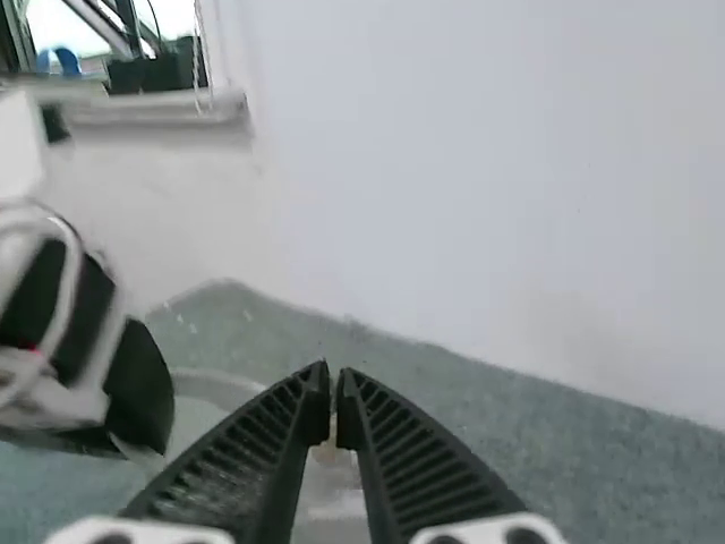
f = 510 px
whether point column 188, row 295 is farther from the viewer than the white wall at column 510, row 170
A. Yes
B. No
A.
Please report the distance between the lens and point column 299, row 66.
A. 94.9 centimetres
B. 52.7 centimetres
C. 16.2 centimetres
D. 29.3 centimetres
B.
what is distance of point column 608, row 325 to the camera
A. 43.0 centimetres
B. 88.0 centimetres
A.
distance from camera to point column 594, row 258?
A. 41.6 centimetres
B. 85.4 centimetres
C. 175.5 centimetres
A.
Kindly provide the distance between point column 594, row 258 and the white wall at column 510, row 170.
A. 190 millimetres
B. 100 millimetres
B.
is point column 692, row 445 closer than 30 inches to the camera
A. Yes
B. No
A.
